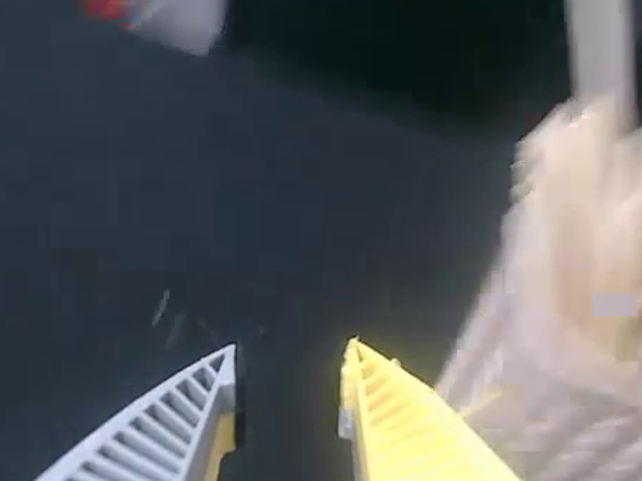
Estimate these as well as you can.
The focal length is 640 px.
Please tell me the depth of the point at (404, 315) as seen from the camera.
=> I'd say 0.372 metres.
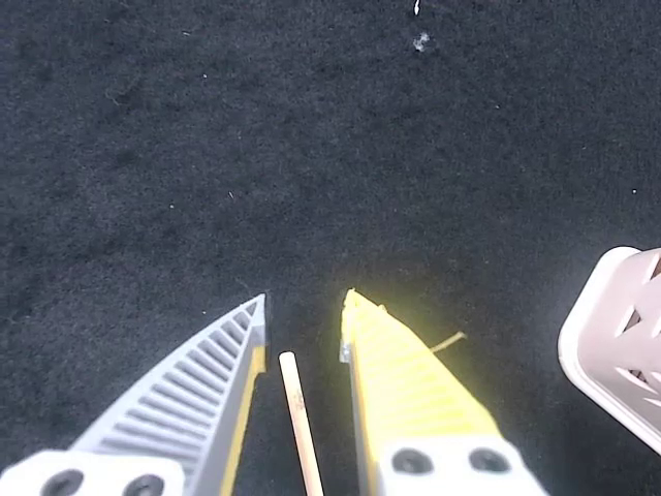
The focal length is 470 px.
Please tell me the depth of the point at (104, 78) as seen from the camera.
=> I'd say 0.185 metres.
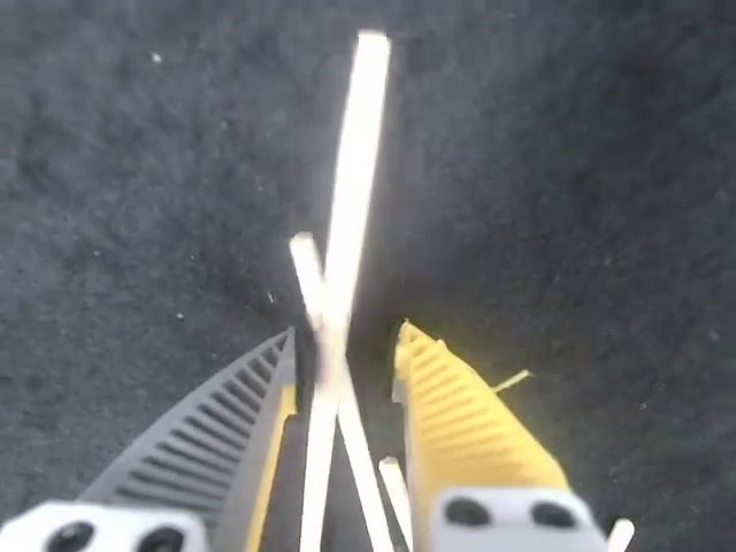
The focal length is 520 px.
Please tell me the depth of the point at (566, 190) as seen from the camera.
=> I'd say 0.110 metres.
